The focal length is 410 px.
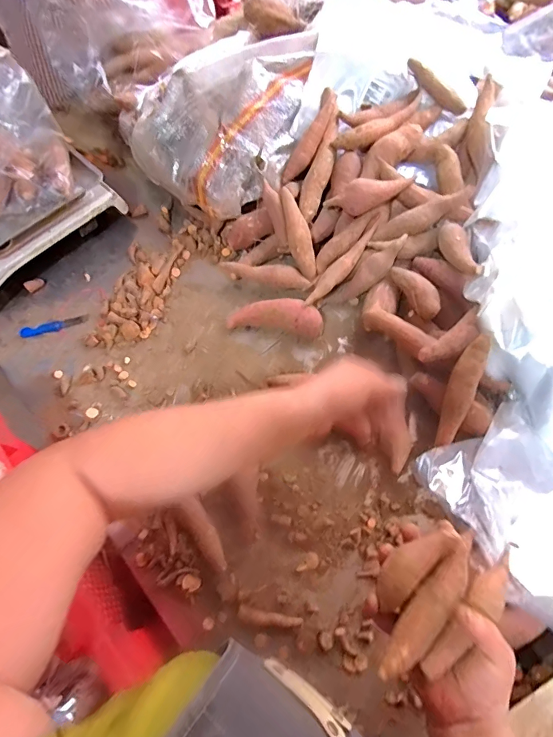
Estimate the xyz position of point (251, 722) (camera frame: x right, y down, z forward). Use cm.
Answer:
(-1.4, 20.5, 23.9)

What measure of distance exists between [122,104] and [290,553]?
795mm

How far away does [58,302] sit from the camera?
71.8 centimetres

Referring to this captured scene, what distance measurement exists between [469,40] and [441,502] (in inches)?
31.51

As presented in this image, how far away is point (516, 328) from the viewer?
20.81 inches

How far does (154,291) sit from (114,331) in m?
0.093

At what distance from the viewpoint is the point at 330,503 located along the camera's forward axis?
1.856ft

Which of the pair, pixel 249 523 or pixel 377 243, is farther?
pixel 377 243

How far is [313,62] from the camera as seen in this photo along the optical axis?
668 mm

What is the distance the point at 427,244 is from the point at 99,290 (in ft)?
1.821

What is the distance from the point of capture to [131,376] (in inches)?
25.80

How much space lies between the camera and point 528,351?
20.60 inches

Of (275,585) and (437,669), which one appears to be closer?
(437,669)

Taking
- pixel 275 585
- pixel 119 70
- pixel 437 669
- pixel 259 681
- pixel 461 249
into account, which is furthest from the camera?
pixel 119 70

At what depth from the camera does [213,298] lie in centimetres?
70.2

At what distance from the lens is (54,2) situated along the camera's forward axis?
763 millimetres

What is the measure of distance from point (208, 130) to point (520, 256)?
1.647 feet

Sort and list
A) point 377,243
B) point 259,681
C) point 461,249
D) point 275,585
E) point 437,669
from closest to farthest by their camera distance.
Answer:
1. point 259,681
2. point 437,669
3. point 275,585
4. point 461,249
5. point 377,243

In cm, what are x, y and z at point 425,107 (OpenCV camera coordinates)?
(25.3, -44.3, 70.1)

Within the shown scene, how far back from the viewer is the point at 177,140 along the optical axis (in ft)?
2.233

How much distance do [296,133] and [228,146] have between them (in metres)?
0.120

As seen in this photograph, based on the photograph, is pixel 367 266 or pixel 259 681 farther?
pixel 367 266

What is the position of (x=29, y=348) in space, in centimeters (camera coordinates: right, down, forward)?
(-41.3, -3.4, 69.0)
